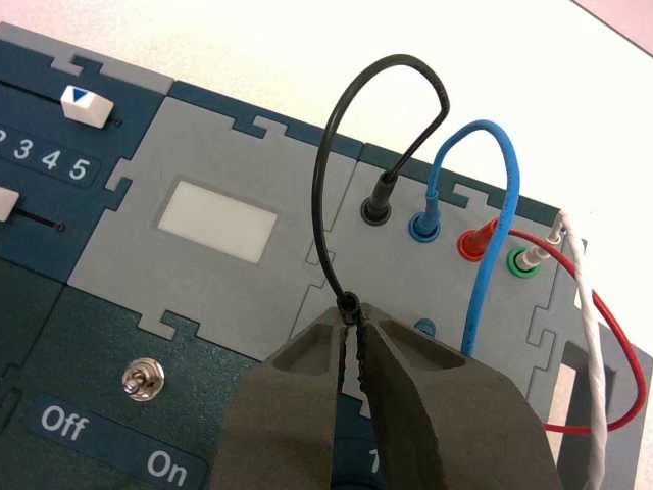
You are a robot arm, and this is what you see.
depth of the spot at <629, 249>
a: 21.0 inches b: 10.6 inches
b: 10.6 inches
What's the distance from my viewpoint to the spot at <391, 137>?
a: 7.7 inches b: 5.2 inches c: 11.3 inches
c: 11.3 inches
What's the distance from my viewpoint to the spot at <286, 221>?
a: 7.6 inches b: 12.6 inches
a: 7.6 inches
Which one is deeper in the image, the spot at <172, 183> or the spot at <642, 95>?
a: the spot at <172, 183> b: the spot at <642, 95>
b: the spot at <642, 95>
